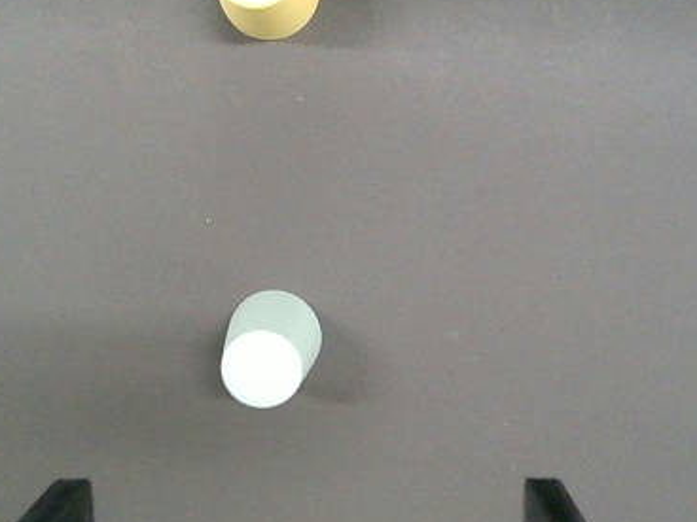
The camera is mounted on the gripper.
Input: Depth reading at the spot at pixel (336, 161)?
Output: 22.2 inches.
Input: Would you say the spot at pixel (59, 97) sits under 52 inches away from the camera? Answer yes or no.
Output: Yes.
Input: For this image, determine the depth of the spot at pixel (546, 390).
Output: 23.4 inches.
Input: Would you say the spot at pixel (464, 313) lies more than 10 inches from where the camera is? Answer yes or no.
Output: Yes.
Input: How far off is the spot at pixel (446, 159) from whoever took this picture?
Output: 22.2 inches.
